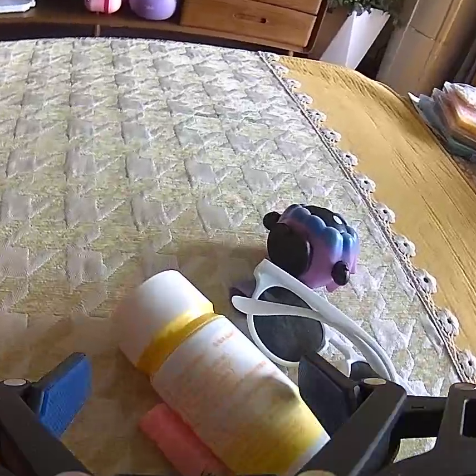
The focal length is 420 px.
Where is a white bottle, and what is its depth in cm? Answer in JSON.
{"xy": [241, 405], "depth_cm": 14.9}
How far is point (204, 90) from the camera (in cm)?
38.1
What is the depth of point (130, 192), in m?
0.273
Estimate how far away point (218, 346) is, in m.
0.161
